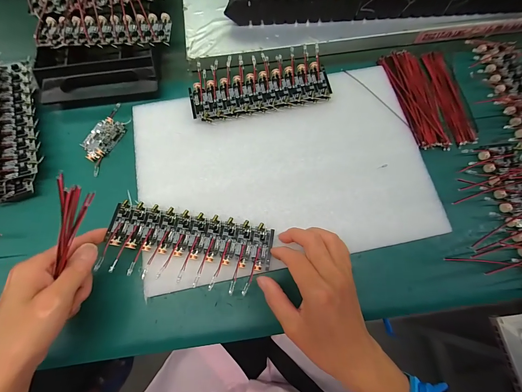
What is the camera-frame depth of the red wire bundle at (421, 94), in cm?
31.6
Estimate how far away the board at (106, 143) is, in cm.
29.8
